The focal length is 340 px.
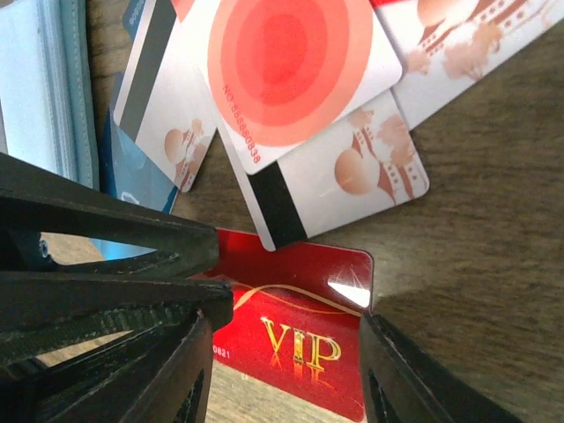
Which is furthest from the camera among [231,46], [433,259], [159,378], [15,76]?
[15,76]

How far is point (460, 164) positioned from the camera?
79 millimetres

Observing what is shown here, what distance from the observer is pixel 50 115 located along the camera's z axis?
0.157 meters

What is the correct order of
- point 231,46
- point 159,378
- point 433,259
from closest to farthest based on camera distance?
point 159,378 → point 433,259 → point 231,46

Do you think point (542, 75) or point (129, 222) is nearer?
point (542, 75)

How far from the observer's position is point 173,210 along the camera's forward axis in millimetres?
136

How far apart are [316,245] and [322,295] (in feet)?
0.051

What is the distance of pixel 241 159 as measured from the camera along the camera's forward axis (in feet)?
0.363

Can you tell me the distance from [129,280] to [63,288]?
0.014 metres

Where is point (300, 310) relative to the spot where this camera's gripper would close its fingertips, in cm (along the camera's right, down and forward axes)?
(0.5, -0.3, 1.4)

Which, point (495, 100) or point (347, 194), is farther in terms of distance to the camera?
point (347, 194)

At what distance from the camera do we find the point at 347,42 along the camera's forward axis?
8.7cm

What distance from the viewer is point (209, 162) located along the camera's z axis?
12.2 centimetres

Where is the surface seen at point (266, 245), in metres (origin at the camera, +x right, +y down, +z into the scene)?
(-0.004, 0.011, 0.112)

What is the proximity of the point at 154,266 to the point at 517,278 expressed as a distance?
10.5 centimetres

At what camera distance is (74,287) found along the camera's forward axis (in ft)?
0.247

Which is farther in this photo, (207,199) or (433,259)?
(207,199)

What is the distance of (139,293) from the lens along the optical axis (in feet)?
0.270

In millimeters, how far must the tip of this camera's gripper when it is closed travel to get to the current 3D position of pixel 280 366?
29

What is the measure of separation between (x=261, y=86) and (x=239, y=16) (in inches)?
0.89

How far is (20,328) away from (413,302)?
0.088m

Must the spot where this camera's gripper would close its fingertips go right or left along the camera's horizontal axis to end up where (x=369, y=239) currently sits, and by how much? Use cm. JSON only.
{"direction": "right", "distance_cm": 2.3}

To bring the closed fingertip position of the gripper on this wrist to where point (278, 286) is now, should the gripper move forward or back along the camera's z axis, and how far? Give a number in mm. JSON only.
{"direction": "forward", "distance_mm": 18}

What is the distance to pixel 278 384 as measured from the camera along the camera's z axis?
0.120 m

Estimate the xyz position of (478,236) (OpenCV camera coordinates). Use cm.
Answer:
(4.6, 0.6, 7.9)

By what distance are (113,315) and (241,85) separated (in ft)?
0.241

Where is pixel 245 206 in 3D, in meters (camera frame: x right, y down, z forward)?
(-0.012, -0.002, 0.115)
